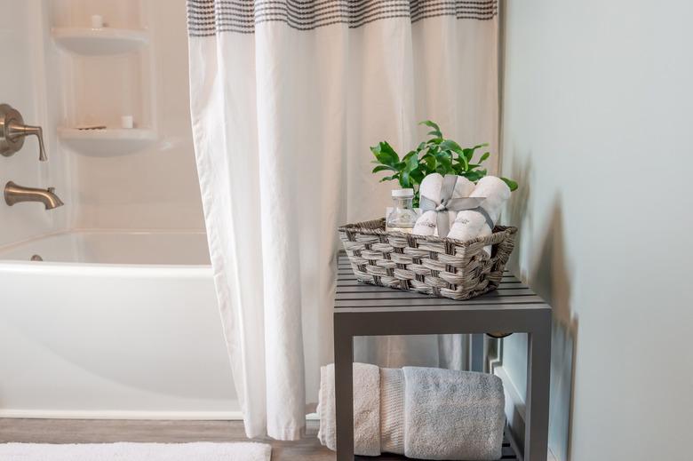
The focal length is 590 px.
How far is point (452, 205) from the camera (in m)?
1.153
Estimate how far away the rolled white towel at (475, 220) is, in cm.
115.4
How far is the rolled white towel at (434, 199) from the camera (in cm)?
118.1
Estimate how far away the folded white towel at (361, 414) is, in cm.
130.8
